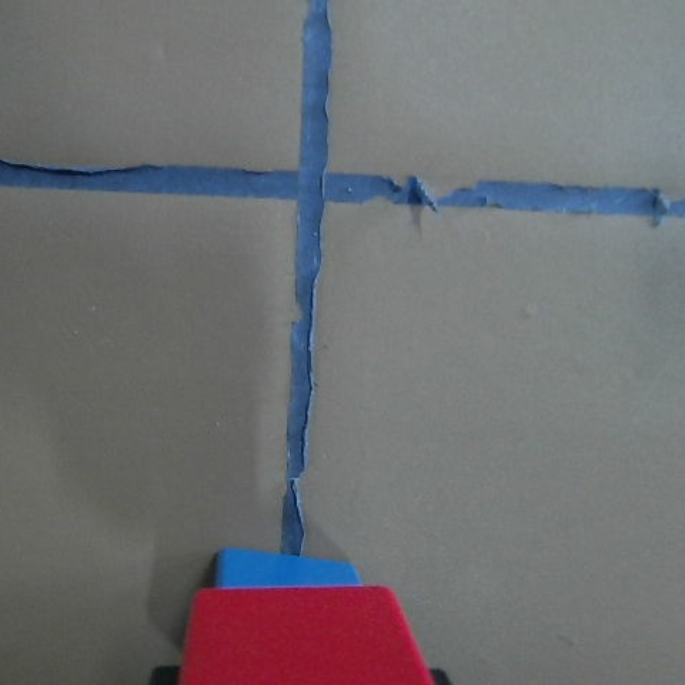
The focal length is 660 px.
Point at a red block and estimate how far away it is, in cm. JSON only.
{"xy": [301, 637], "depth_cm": 15.2}
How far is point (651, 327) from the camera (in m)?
0.241
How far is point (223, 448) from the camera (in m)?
0.239
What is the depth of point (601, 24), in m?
0.230
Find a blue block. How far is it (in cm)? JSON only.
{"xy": [287, 568], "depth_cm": 23.3}
